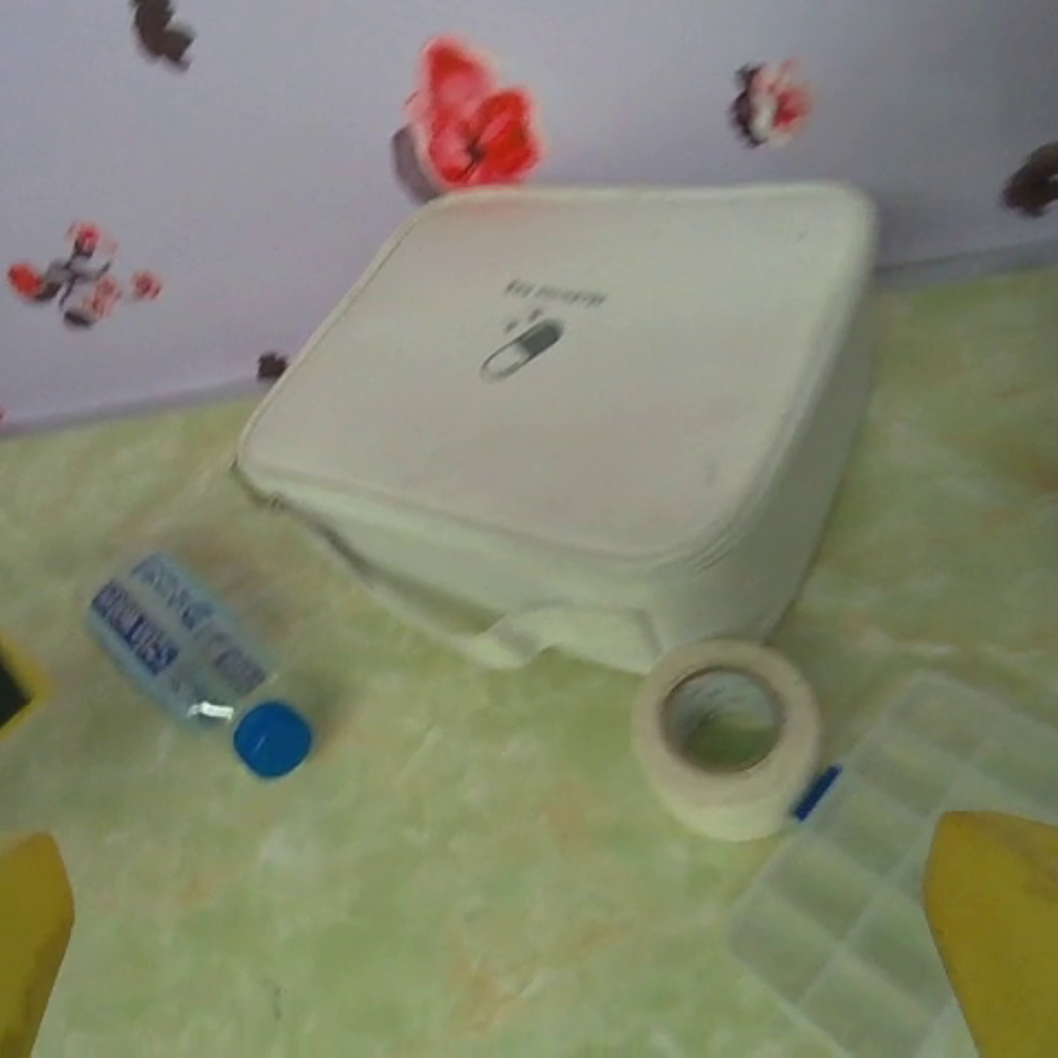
With respect to the white zip case at pixel (567,428), the blue cap at pixel (274,739) is positioned to the left in the frame.
Looking at the image, the white zip case at pixel (567,428) is positioned relative to the blue cap at pixel (274,739) in this vertical direction: up.
